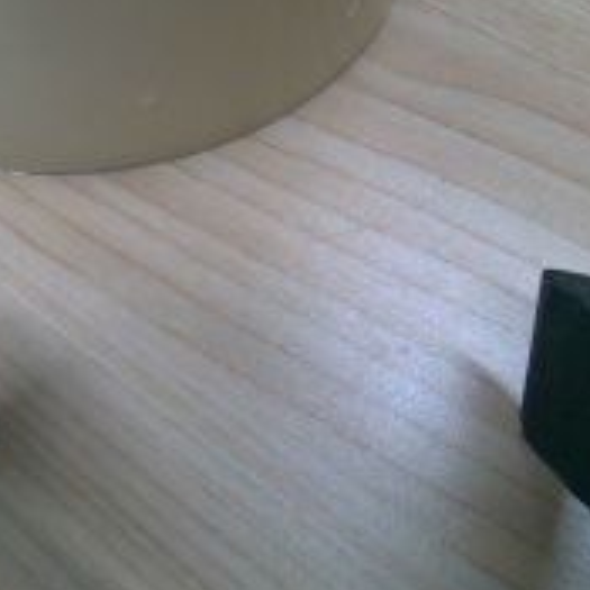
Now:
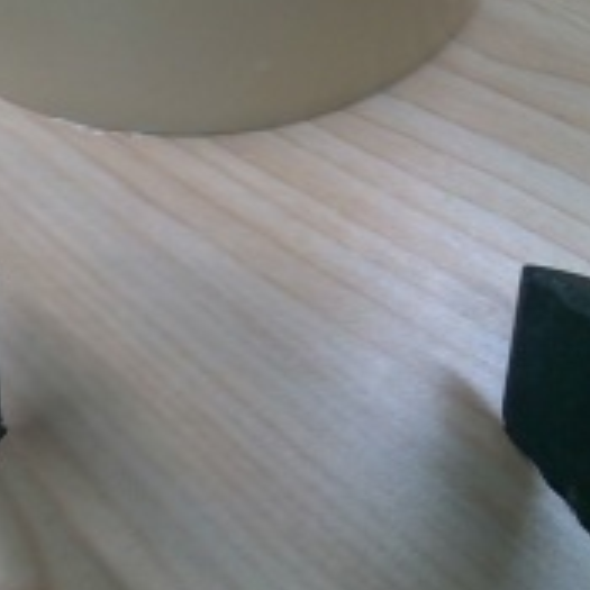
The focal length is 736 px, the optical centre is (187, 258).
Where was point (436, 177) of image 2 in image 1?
[345, 206]
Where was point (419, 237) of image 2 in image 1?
[328, 273]
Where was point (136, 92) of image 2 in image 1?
[17, 132]
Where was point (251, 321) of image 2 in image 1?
[148, 378]
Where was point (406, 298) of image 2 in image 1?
[314, 342]
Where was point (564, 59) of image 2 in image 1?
[476, 71]
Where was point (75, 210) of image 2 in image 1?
out of view
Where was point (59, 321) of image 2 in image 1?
out of view
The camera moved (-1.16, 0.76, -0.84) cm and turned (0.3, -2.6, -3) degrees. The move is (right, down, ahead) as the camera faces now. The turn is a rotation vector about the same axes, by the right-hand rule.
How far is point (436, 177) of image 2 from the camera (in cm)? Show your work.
In image 1: (345, 206)
Lens distortion: small
Without the rotation = (345, 206) rotated by (-0.3, 2.6, 3) degrees = (383, 219)
Shift in x = 383 - 436 = -53 px
Pixels from centre = 383 - 187 = 196 px
Depth = (focal length * move right - pixels from centre * move ahead) / shift = (736 * (-1.16) - 196 * (-0.84)) / (-53) = (-853.76 - (-164.64)) / (-53) = -689.12 / (-53) = 13.0 cm
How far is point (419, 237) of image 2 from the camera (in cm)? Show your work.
In image 1: (328, 273)
Lens distortion: small
Without the rotation = (328, 273) rotated by (-0.3, 2.6, 3) degrees = (362, 285)
Shift in x = 362 - 419 = -57 px
Pixels from centre = 362 - 187 = 175 px
Depth = (focal length * move right - pixels from centre * move ahead) / shift = (736 * (-1.16) - 175 * (-0.84)) / (-57) = (-853.76 - (-147)) / (-57) = -706.76 / (-57) = 12.4 cm
